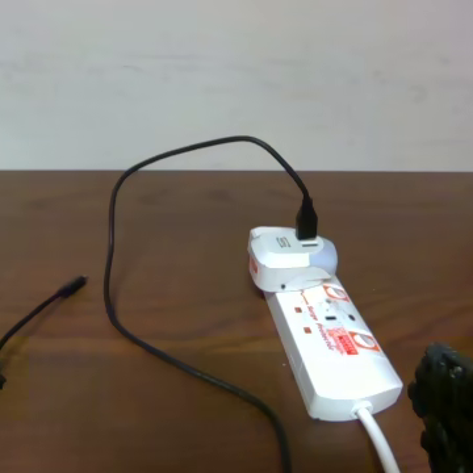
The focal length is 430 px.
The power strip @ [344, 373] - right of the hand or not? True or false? True.
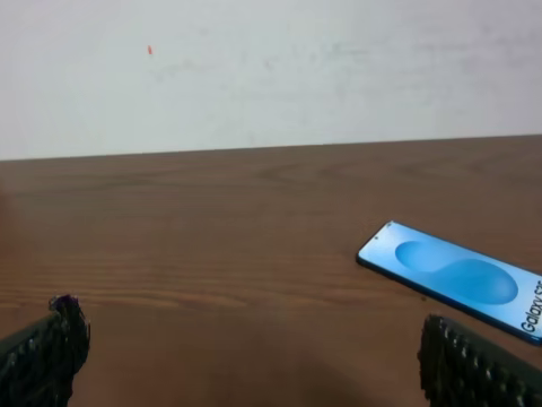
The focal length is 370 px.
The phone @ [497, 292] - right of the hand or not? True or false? True.
